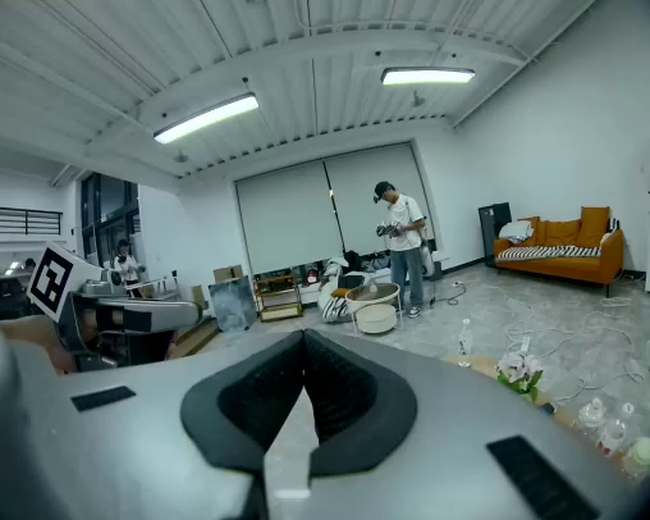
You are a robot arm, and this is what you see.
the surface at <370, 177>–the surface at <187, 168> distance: 3.42 meters.
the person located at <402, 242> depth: 2.12 meters.
